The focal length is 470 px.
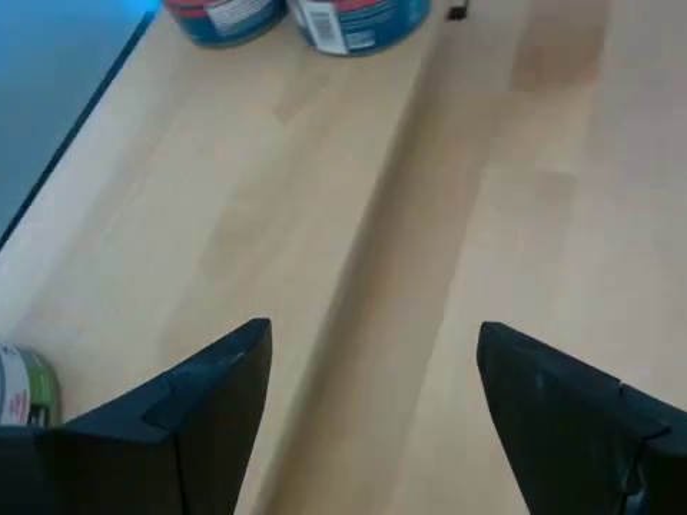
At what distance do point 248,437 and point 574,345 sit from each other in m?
0.165

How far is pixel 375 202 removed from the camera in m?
0.211

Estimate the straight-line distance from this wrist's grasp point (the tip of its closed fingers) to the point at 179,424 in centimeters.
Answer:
5.8

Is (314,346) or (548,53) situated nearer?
(314,346)

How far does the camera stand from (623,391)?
0.237 ft

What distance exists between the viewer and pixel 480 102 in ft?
0.875

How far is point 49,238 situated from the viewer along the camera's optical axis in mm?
240

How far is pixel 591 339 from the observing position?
20.1 centimetres

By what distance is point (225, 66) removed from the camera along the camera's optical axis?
0.266 metres

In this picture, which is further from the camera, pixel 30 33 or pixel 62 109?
pixel 30 33

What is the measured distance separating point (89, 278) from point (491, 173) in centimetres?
21.0

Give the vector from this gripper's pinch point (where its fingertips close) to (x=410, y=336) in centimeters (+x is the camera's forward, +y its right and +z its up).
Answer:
(10.9, 2.4, -1.7)

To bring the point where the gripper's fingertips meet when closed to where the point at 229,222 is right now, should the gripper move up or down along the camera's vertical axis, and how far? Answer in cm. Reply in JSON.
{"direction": "up", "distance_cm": 3.7}

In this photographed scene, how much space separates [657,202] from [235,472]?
227mm

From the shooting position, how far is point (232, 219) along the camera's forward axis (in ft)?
0.714

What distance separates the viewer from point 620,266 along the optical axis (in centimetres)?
21.2

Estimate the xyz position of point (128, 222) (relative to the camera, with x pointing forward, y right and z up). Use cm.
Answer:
(23.2, -10.9, 1.8)

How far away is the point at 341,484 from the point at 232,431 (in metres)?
0.140

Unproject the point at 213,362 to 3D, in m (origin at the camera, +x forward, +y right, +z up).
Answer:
(0.079, -0.022, -0.018)

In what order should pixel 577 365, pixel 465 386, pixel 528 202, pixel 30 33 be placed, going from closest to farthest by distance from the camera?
pixel 577 365 < pixel 465 386 < pixel 528 202 < pixel 30 33

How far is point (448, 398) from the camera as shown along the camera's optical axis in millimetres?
204

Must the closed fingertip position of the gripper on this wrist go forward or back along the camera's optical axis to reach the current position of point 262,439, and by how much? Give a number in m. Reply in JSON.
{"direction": "forward", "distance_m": 0.061}

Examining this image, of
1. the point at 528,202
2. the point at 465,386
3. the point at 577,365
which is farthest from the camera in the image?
the point at 528,202

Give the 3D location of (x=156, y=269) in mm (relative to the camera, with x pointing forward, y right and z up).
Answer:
(215, -88, -6)

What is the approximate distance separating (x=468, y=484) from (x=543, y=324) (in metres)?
0.076

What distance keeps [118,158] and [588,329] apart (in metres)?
0.253

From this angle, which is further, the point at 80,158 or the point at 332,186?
the point at 80,158
